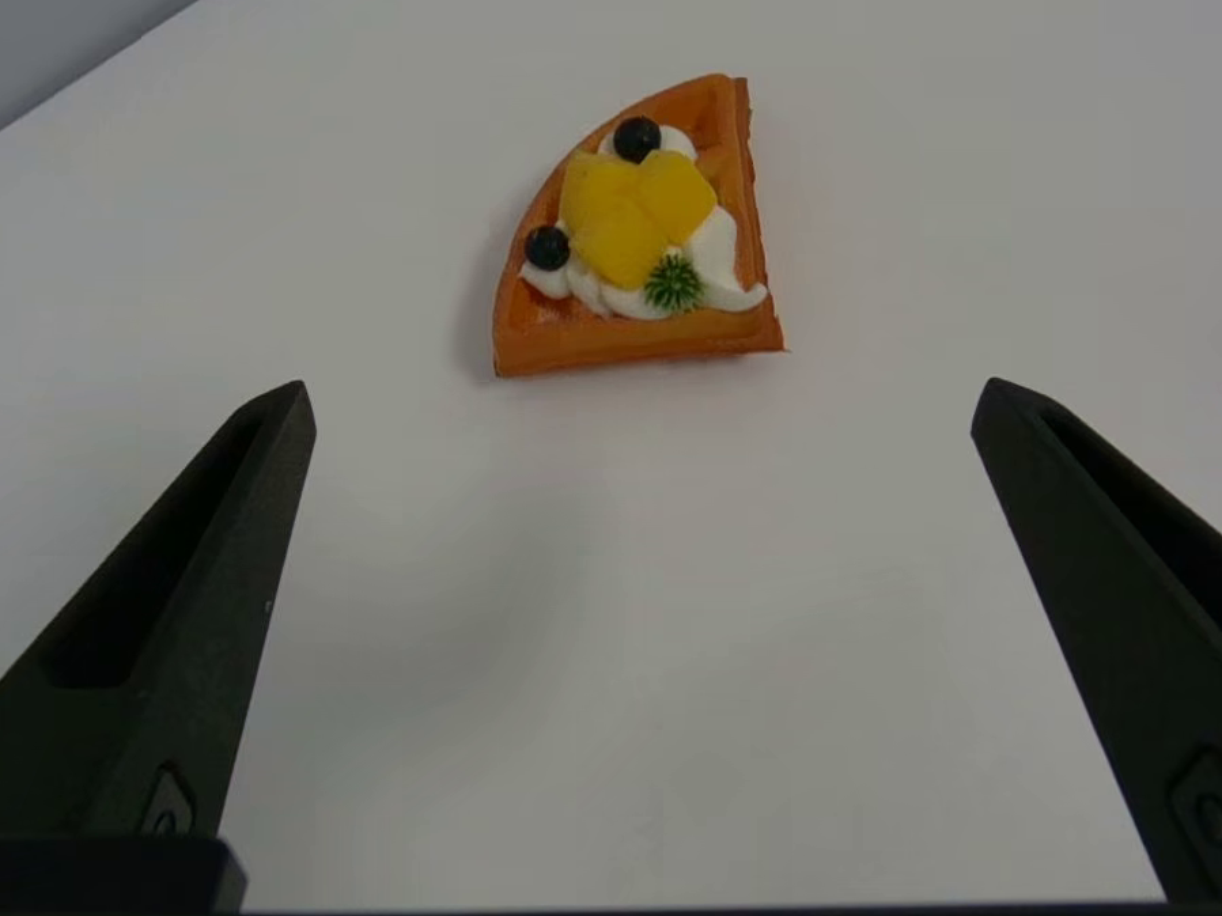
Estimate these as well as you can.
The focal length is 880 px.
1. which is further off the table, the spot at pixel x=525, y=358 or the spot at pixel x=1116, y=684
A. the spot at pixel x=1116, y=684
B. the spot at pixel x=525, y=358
A. the spot at pixel x=1116, y=684
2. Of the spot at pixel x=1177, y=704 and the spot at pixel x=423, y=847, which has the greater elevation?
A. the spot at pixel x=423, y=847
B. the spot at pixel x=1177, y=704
B. the spot at pixel x=1177, y=704
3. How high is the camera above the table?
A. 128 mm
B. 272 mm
B. 272 mm
